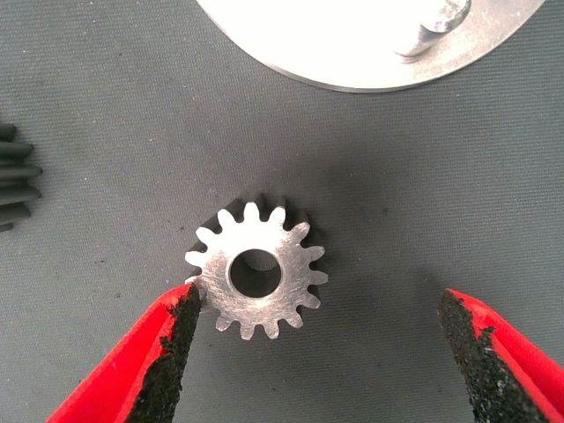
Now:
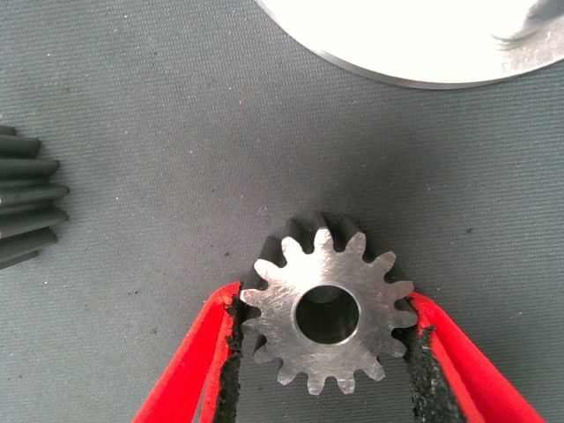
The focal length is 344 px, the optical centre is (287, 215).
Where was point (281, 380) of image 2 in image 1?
[219, 327]
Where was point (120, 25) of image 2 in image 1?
[89, 29]
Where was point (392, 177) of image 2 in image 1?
[321, 165]
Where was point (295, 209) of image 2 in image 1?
[240, 190]
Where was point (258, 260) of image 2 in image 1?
[199, 228]
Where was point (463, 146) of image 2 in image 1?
[379, 140]
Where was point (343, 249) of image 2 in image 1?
[267, 220]
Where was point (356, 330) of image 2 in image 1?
[279, 286]
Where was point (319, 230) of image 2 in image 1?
[247, 204]
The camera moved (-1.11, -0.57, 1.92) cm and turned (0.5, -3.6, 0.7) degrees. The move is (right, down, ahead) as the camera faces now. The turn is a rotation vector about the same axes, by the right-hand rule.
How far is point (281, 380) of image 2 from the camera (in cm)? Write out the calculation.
Same point in image 1: (219, 327)
Lens distortion: small
Corrected for the turn = (219, 327) rotated by (-0.5, 3.6, -0.7) degrees = (242, 330)
Disparity in y = 330 − 380 = -50 px
Pixels from centre = 330 − 215 = 115 px
Depth = (focal length × move down − pixels from centre × move ahead) / disparity = (344 × (-0.57) − 115 × 1.92) / (-50) = (-196.08 − 220.8) / (-50) = -416.88 / (-50) = 8.3 cm
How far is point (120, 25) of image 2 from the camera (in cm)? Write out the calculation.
Same point in image 1: (89, 29)
Lens distortion: small
Corrected for the turn = (89, 29) rotated by (-0.5, 3.6, -0.7) degrees = (115, 41)
Disparity in y = 41 − 25 = 16 px
Pixels from centre = 41 − 215 = -174 px
Depth = (focal length × move down − pixels from centre × move ahead) / disparity = (344 × (-0.57) − (-174) × 1.92) / 16 = (-196.08 − (-334.08)) / 16 = 138 / 16 = 8.6 cm
